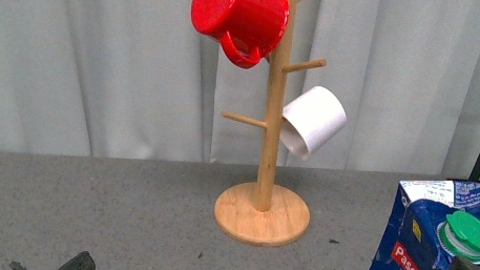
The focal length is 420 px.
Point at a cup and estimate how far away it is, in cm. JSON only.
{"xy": [314, 117], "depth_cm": 49.5}
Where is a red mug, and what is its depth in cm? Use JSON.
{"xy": [242, 12], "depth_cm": 37.1}
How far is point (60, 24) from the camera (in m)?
0.574
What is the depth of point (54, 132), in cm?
66.5
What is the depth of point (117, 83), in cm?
62.6
